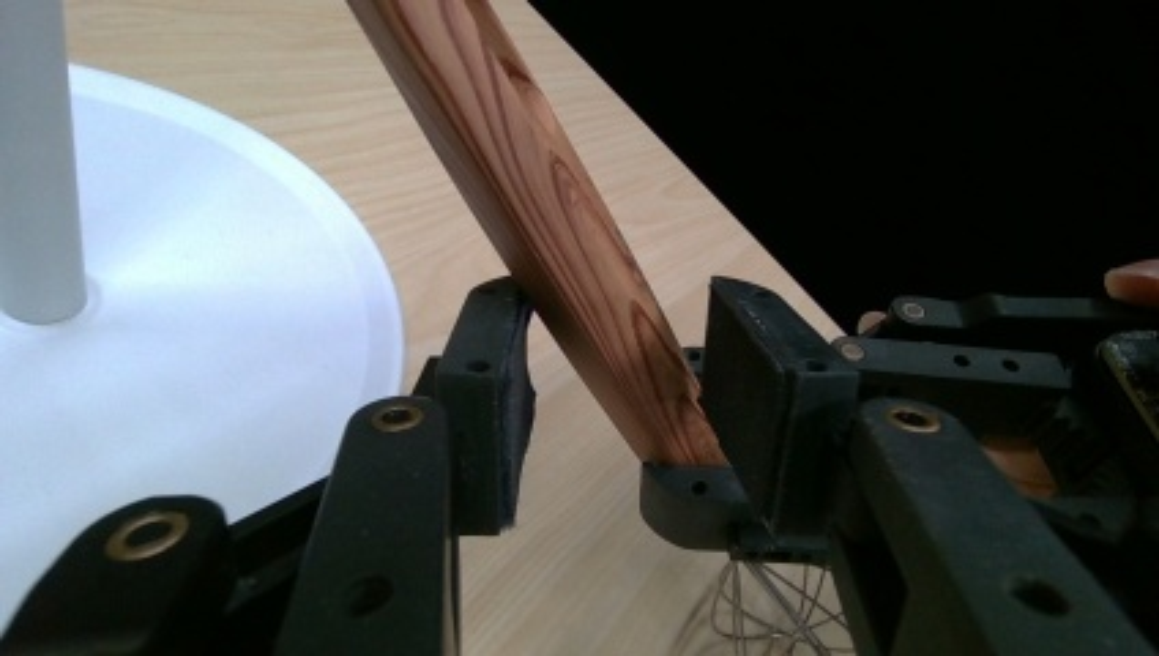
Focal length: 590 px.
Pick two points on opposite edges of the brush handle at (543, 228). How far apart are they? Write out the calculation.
True size ≈ 1.8 cm
Opposite edges: (500, 254), (599, 195)
Size in the image = √((599 − 500)² + (254 − 195)²) = 115 px
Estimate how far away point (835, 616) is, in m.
0.266
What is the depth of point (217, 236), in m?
0.207
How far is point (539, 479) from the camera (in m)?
0.231
